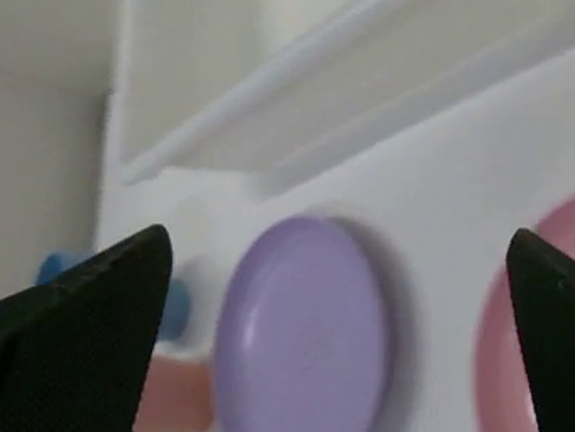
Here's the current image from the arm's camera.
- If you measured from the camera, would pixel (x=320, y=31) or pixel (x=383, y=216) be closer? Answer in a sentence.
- Pixel (x=320, y=31) is nearer the lens.
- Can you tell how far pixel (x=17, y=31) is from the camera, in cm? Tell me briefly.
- 86.0 centimetres.
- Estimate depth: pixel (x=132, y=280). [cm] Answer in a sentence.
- That's 13.1 centimetres.
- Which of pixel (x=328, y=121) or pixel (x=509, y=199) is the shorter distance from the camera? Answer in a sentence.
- Pixel (x=509, y=199) is nearer.
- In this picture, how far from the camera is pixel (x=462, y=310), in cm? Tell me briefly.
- Roughly 40.4 centimetres from the viewpoint.
